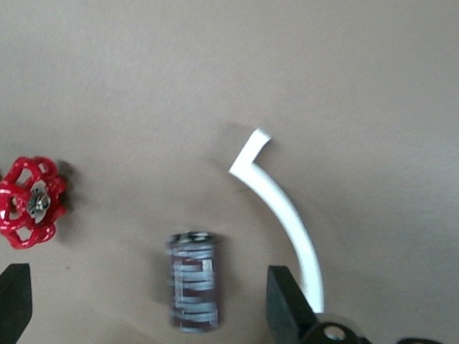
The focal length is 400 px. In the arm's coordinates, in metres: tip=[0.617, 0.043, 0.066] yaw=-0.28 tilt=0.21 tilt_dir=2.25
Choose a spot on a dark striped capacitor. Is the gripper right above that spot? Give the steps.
Dark striped capacitor: at (193, 280)
Where the gripper would land: (171, 254)
Error right in the image ≈ 0.012 m
Error up in the image ≈ -0.012 m
Image right, in the arm's axes = (cos(yaw), sin(yaw)) = (cos(-0.28), sin(-0.28)) = (0.961, -0.276)
Image up, in the arm's axes = (-sin(yaw), cos(yaw)) = (0.276, 0.961)
Move = error right × image right + error up × image up = 0.012 × (0.961, -0.276) + (-0.012) × (0.276, 0.961) = (0.008, -0.015) m
Goal = tip + move = (0.617, 0.043) + (0.008, -0.015) = (0.625, 0.028) m
Length of the move = √(0.008² + (-0.015)²) = 0.017 m
Lined up (within 0.02 m)? 0.017 < 0.02, so yes
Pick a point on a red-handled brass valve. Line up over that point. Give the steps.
Red-handled brass valve: at (10, 202)
Where the gripper would land: (171, 254)
Error right in the image ≈ -0.079 m
Error up in the image ≈ 0.030 m
Image right, in the arm's axes = (cos(yaw), sin(yaw)) = (cos(-0.28), sin(-0.28)) = (0.961, -0.276)
Image up, in the arm's axes = (-sin(yaw), cos(yaw)) = (0.276, 0.961)
Move = error right × image right + error up × image up = -0.079 × (0.961, -0.276) + 0.030 × (0.276, 0.961) = (-0.068, 0.051) m
Goal = tip + move = (0.617, 0.043) + (-0.068, 0.051) = (0.549, 0.094) m
Length of the move = √((-0.068)² + 0.051²) = 0.085 m
Lined up to begin with (within 0.02 m)? 0.085 ≥ 0.02, so no
